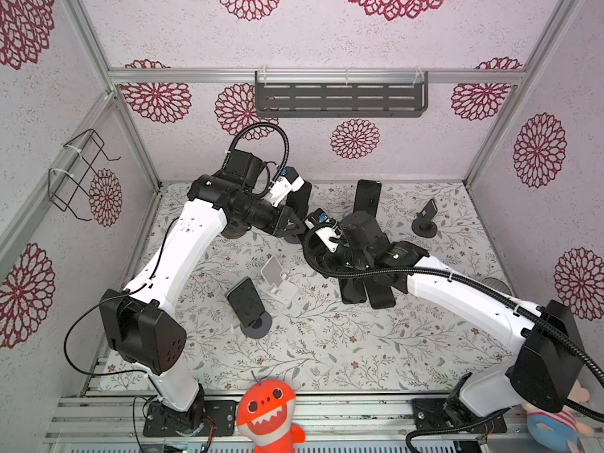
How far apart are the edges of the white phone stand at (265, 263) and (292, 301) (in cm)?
15.1
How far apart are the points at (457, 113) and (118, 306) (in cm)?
108.2
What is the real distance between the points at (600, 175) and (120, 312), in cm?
99.6
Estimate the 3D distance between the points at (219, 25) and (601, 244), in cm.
105.4
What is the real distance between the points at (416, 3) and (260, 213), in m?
0.662
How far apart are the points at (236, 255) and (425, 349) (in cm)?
59.5
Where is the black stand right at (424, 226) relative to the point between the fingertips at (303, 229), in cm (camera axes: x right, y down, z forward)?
39.7, 0.4, 32.1
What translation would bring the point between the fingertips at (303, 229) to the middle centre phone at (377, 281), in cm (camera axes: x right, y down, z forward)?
13.2, 8.7, -15.4
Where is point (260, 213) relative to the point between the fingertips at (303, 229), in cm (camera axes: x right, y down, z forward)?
-8.5, -3.5, -9.7
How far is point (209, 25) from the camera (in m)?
0.859
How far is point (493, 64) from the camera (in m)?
0.947
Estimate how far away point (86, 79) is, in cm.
89.2
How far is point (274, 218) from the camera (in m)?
0.673
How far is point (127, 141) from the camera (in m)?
1.091
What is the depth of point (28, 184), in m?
0.696
